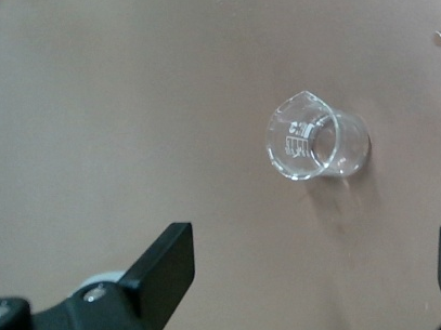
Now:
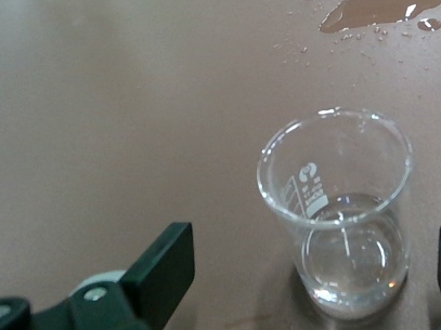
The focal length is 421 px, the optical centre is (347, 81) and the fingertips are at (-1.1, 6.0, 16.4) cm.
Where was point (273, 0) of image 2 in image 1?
out of view
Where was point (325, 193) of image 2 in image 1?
[309, 122]
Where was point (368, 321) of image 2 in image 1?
[361, 171]
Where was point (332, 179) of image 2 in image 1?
[309, 115]
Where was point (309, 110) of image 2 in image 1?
[271, 58]
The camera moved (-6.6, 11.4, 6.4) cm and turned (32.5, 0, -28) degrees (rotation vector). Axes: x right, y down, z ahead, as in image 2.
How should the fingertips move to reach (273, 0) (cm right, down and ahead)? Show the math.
Same point in image 1: out of view, so can't triangulate
Estimated depth ≈ 36.4 cm
Right of the camera = (x - centre x) * depth / focal length = (273 - 347) * 36.4 / 421 = -6.4 cm
Down from the camera = (y - centre y) * depth / focal length = (0 - 81) * 36.4 / 421 = -7.0 cm
From the fingertips = (right, down, depth) - fingertips = (-6.4, -7.0, 36.4) - (-1.1, 6.0, 16.4) = (-5.3, -13.0, 20.0) cm
Between the fingers? no
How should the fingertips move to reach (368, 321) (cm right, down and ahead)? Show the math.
Same point in image 1: (361, 171)
Lens distortion: small
With the camera's turn undone = (361, 171) rotated by (-32.5, 0, 28) degrees = (233, 476)
Disparity in y = 476 - 321 = 155 px
Pixels from centre = 476 - 81 = 395 px
Depth = (focal length * move down - pixels from centre * move ahead) / disparity = (421 * 11.4 - 395 * 6.4) / 155 = (4799.4 - 2528) / 155 = 2271.4 / 155 = 14.7 cm
Right of the camera = (x - centre x) * depth / focal length = (368 - 347) * 14.7 / 421 = 0.7 cm
Down from the camera = (y - centre y) * depth / focal length = (321 - 81) * 14.7 / 421 = 8.4 cm
From the fingertips = (right, down, depth) - fingertips = (0.7, 8.4, 14.7) - (-1.1, 6.0, 16.4) = (1.8, 2.4, -1.7) cm
Between the fingers? no
